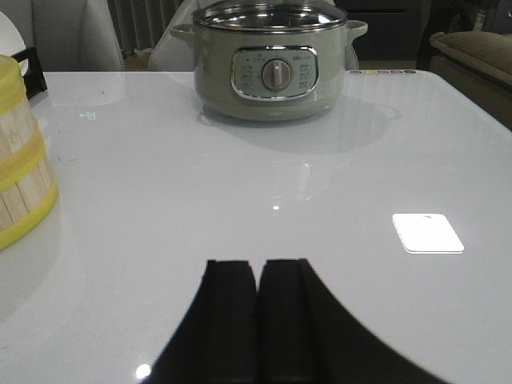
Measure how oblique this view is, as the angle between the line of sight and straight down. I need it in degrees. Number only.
57
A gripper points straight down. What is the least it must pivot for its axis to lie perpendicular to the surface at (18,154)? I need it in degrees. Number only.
85
